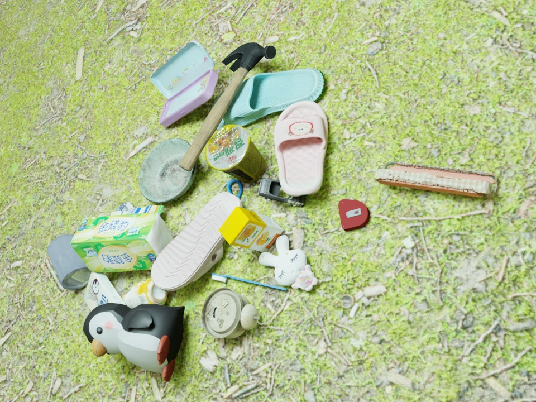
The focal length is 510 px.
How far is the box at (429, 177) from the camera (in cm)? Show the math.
Edges: (376, 172), (497, 187)
Physical size across the view: about 20.3 cm
Apparent size = sqrt((497 - 376)^2 + (187 - 172)^2) = 122 px
Distance = focal length * physical size / apparent size = 510 * 20.3 / 122 = 84.9 cm
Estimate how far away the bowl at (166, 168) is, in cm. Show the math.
Edges: (166, 139), (166, 202)
Physical size across the view: about 14.2 cm
Apparent size = 202 - 139 = 63 px
Distance = focal length * physical size / apparent size = 510 * 14.2 / 63 = 115.0 cm
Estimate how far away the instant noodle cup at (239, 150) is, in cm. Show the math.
Edges: (206, 159), (264, 159)
Physical size across the view: about 11.7 cm
Apparent size = 264 - 206 = 58 px
Distance = focal length * physical size / apparent size = 510 * 11.7 / 58 = 102.9 cm
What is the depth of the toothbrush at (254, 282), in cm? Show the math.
Edges: (211, 276), (286, 288)
Physical size across the view: about 14.6 cm
Apparent size = sqrt((286 - 211)^2 + (288 - 276)^2) = 76 px
Distance = focal length * physical size / apparent size = 510 * 14.6 / 76 = 98.0 cm
